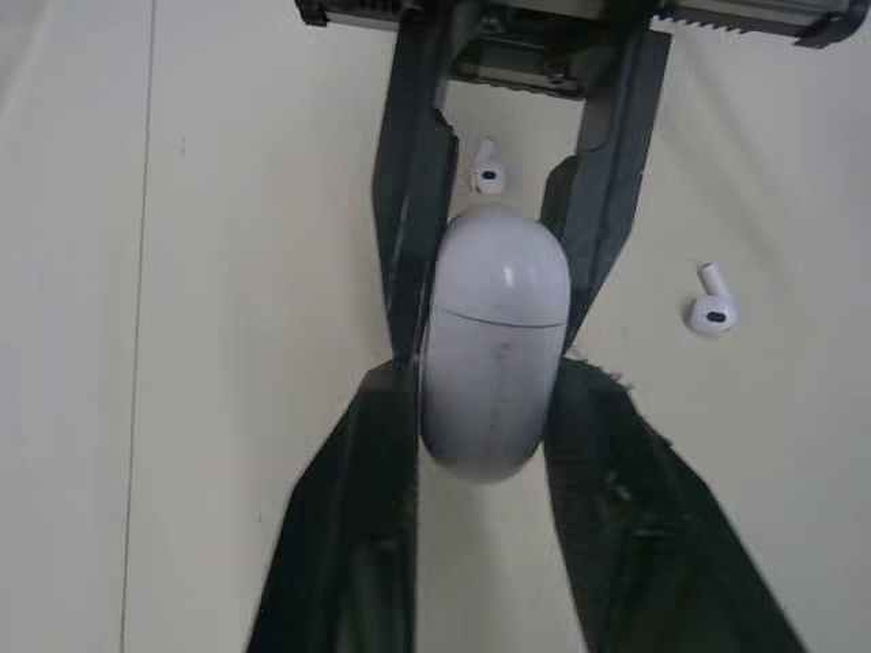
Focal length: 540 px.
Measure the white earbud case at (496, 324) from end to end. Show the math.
Real size ≈ 4.2 cm
Edge pixels: (473, 478), (513, 214)
Size in pixels = √((513 - 473)² + (478 - 214)²) = 267 px
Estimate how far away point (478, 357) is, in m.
0.077
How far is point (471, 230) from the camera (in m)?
0.081
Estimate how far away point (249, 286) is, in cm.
26.0
